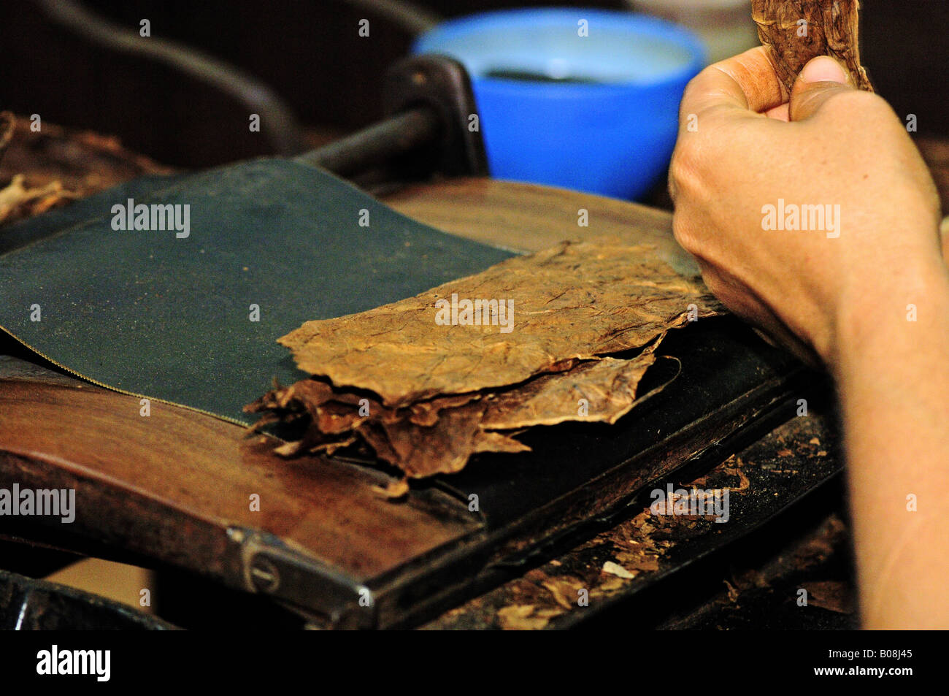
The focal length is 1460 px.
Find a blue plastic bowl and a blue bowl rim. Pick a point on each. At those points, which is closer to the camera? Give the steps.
Blue plastic bowl: pixel (575, 93), depth ≈ 78.2 cm
Blue bowl rim: pixel (574, 15), depth ≈ 90.5 cm
Compare the depths: 78.2 < 90.5
Answer: blue plastic bowl
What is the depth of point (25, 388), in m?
0.539
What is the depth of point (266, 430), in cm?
51.4
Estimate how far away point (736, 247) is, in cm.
52.1
